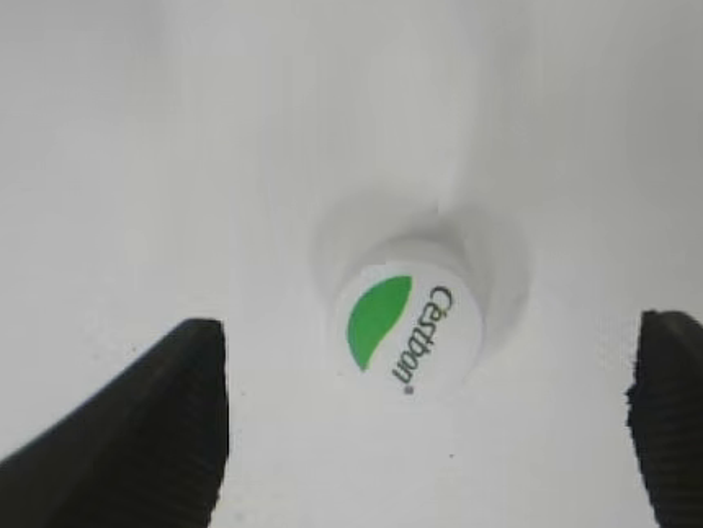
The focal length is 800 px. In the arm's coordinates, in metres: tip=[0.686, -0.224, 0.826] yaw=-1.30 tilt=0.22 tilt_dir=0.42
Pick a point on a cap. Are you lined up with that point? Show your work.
Cap: pixel (407, 324)
Going straight down, the gripper lands at: (436, 310)
Error right in the image ~ -0.005 m
Error up in the image ~ -0.003 m
Image right, in the arm's axes = (cos(yaw), sin(yaw)) = (cos(-1.30), sin(-1.30)) = (0.267, -0.964)
Image up, in the arm's axes = (-sin(yaw), cos(yaw)) = (0.964, 0.267)
Move = error right * image right + error up * image up = -0.005 * (0.267, -0.964) + (-0.003) * (0.964, 0.267) = (-0.004, 0.004) m
Target = tip + move = (0.686, -0.224) + (-0.004, 0.004) = (0.682, -0.220) m
Length of the move = sqrt((-0.004)**2 + 0.004**2) = 0.006 m
Lined up (within 0.02 m)? 0.006 < 0.02, so yes
